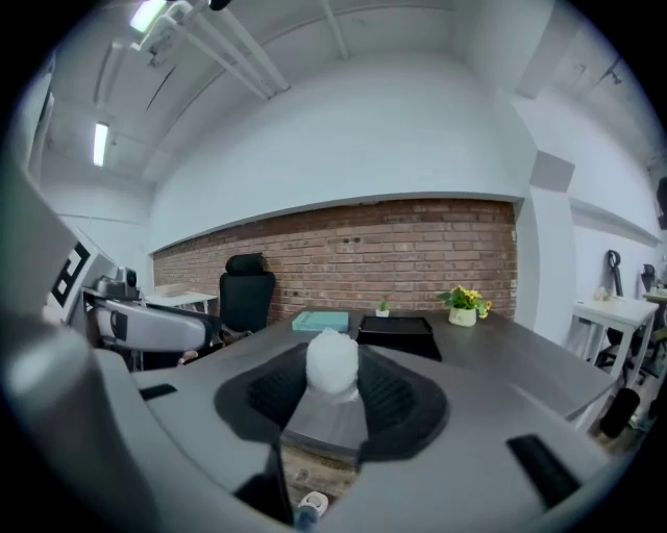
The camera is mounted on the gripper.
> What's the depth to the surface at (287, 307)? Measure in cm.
I'd estimate 112.3 centimetres.
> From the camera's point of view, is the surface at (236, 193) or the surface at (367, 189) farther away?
The surface at (236, 193) lies farther out.
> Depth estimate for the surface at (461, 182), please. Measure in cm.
About 65.6 centimetres.
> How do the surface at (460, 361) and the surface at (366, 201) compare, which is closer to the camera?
It's the surface at (460, 361).
